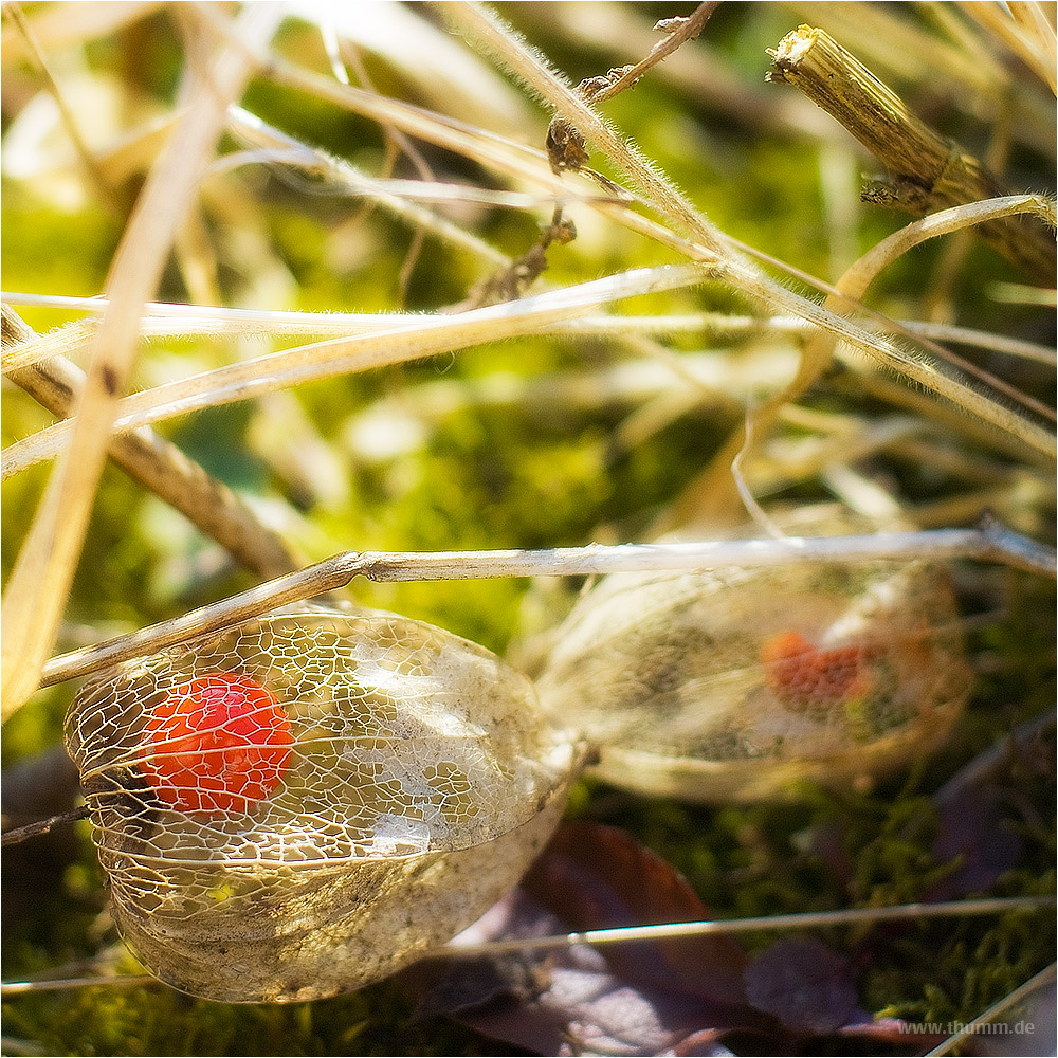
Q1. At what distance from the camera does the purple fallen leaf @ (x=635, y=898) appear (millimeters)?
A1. 145 millimeters

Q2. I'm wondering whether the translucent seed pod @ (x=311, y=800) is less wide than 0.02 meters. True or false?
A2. false

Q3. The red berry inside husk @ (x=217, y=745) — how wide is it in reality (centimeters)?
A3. 1.4 centimeters

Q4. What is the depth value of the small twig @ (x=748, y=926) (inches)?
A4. 5.4 inches

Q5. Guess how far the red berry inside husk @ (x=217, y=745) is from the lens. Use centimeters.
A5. 12.4 centimeters

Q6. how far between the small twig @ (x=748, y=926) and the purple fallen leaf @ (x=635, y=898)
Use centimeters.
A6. 1.3 centimeters

